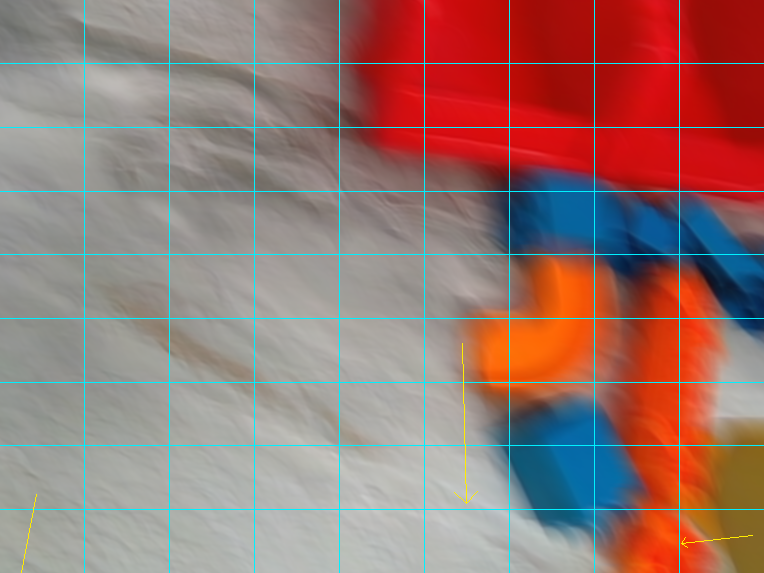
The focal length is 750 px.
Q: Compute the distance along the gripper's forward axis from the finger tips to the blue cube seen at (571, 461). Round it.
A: 14 cm
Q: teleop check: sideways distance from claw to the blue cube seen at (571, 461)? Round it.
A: 9 cm to the right
